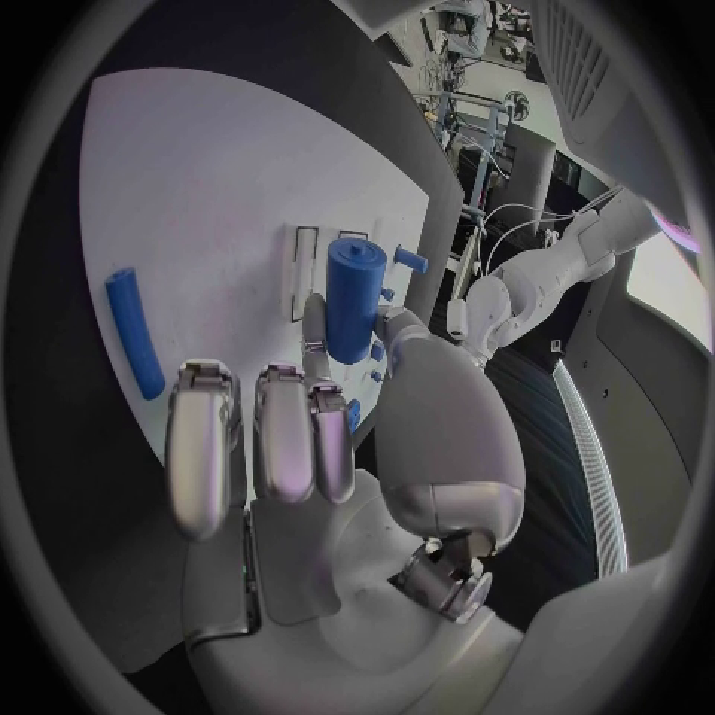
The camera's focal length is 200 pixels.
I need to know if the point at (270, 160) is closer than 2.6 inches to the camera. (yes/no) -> no
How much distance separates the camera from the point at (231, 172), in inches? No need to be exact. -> 3 inches from the camera.
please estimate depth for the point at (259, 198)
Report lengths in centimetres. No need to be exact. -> Around 10 centimetres.
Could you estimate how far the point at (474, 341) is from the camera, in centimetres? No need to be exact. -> Looks like 34 centimetres.
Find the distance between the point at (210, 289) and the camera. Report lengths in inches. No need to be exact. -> I'd say 4 inches.
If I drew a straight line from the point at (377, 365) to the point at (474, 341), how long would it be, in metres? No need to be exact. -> Around 0.19 metres.
